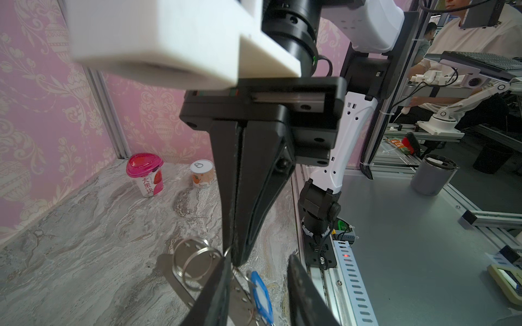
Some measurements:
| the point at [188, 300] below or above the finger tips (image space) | below |
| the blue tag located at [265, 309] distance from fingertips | 0.03m |
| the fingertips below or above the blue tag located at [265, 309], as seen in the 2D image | above |
